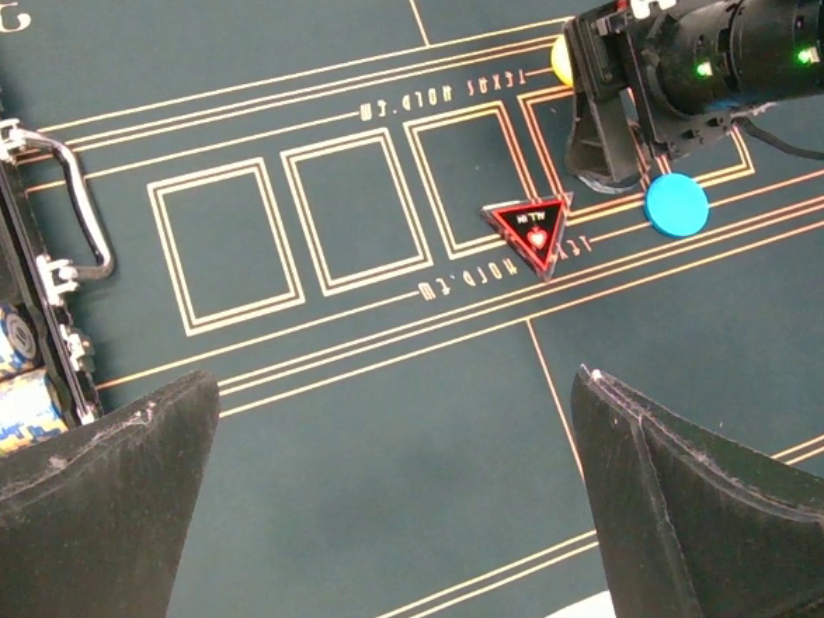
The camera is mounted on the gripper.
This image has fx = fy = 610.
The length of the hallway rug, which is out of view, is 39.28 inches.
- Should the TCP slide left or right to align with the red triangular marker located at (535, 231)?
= right
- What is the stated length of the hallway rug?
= 39.28 inches
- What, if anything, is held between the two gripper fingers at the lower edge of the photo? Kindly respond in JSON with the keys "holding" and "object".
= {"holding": false, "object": null}
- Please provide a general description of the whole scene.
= The photo looks down on a dark green poker mat printed with pale lines, card outlines and lettering. A triangular marker and a blue disc lie on the mat, while a black robotic arm with green lights reaches in from the upper right. Part of a case with a metal handle and patterned chips is visible at the left edge, and two dark gripper fingers appear at the lower corners.
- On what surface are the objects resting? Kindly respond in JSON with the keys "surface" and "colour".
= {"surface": "poker mat", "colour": "dark green"}
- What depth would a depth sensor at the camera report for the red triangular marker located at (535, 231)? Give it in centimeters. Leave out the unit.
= 43.7
